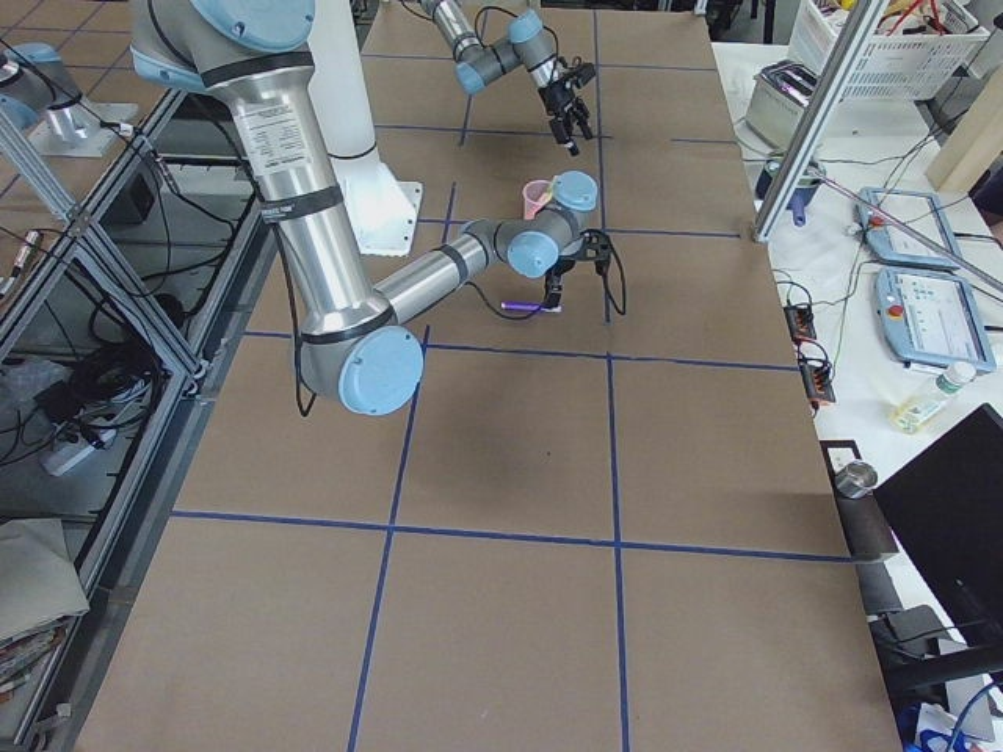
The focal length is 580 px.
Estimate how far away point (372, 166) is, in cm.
132.6
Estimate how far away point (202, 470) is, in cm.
108.4
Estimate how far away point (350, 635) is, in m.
0.926
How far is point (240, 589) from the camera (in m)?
0.964
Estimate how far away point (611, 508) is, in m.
1.044
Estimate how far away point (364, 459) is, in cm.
109.9
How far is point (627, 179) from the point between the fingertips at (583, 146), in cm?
20.4
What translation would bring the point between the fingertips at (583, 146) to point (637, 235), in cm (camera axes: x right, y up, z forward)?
13.7, -21.7, 2.1
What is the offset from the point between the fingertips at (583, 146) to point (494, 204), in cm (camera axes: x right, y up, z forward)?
-22.3, -12.0, 8.4
